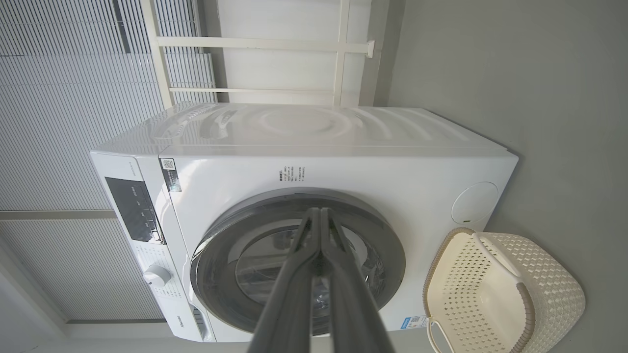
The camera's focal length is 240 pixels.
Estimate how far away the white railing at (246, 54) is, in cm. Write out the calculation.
Physical span ≈ 90.8 cm
Endpoints: (151, 54), (372, 54)
Span in pixels = 372 - 151 = 221 px
Distance from the camera = focal length · physical span / span in pixels = 240 · 90.8 / 221 = 98.6 cm
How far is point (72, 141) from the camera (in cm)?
116.1
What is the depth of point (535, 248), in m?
0.404
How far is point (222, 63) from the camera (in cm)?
106.1
